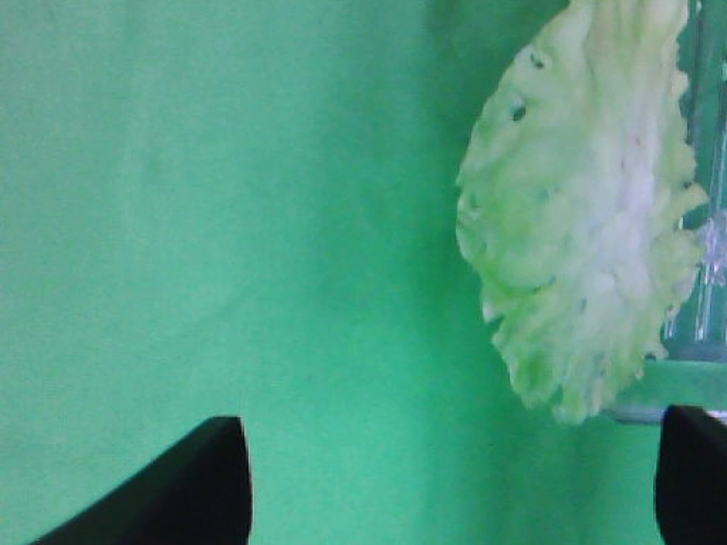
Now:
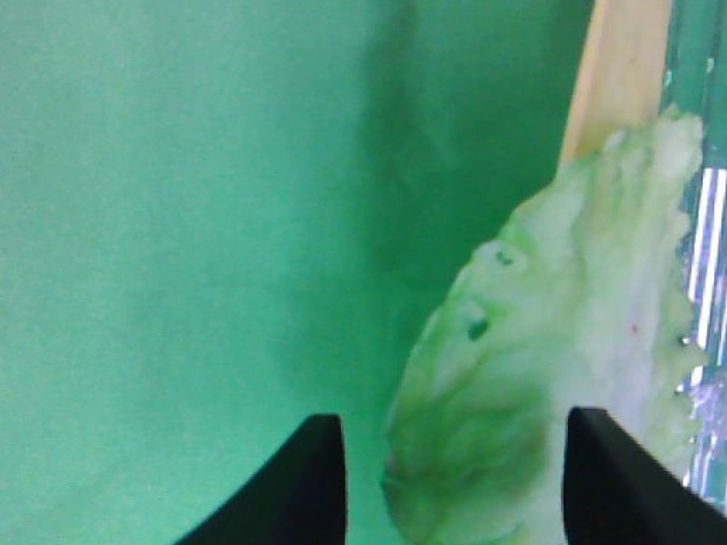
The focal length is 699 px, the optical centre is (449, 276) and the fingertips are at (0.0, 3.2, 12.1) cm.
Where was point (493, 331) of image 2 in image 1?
[529, 116]
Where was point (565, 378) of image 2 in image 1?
[585, 168]
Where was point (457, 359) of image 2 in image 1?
[505, 134]
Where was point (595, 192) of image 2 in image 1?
[600, 18]
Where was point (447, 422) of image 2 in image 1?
[501, 183]
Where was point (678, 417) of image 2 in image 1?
[682, 243]
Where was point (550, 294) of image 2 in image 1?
[569, 95]
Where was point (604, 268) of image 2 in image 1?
[610, 83]
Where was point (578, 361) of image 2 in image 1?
[593, 155]
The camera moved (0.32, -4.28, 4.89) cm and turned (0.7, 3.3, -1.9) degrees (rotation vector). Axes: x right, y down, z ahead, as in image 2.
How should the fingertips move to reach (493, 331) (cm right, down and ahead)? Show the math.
In image 1: (529, 116)
Lens distortion: small
Without the rotation = (529, 116) rotated by (-0.7, -3.3, 1.9) degrees = (493, 128)
Disparity in y = 128 - 331 = -203 px
Pixels from centre = 128 - 276 = -148 px
Depth = (focal length * move down - pixels from centre * move ahead) / disparity = (699 * (-4.28) - (-148) * 4.89) / (-203) = (-2991.72 - (-723.72)) / (-203) = -2268 / (-203) = 11.2 cm
Right of the camera = (x - centre x) * depth / focal length = (493 - 449) * 11.2 / 699 = 0.7 cm
Down from the camera = (y - centre y) * depth / focal length = (331 - 276) * 11.2 / 699 = 0.9 cm
Offset = (right, down, depth) - fingertips = (0.7, 0.9, 11.2) - (0.0, 3.2, 12.1) = (0.7, -2.3, -0.9) cm
Would the fingertips close on that exact spot? no
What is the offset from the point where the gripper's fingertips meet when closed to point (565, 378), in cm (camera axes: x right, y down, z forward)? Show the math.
In image 1: (585, 168)
Lens distortion: small
Without the rotation = (585, 168) rotated by (-0.7, -3.3, 1.9) degrees = (547, 182)
Disparity in y = 182 - 378 = -196 px
Pixels from centre = 182 - 276 = -94 px
Depth = (focal length * move down - pixels from centre * move ahead) / disparity = (699 * (-4.28) - (-94) * 4.89) / (-196) = (-2991.72 - (-459.66)) / (-196) = -2532.06 / (-196) = 12.9 cm
Right of the camera = (x - centre x) * depth / focal length = (565 - 449) * 12.9 / 699 = 2.1 cm
Down from the camera = (y - centre y) * depth / focal length = (378 - 276) * 12.9 / 699 = 1.9 cm
Offset = (right, down, depth) - fingertips = (2.1, 1.9, 12.9) - (0.0, 3.2, 12.1) = (2.1, -1.3, 0.8) cm
Would the fingertips close on that exact spot? maybe
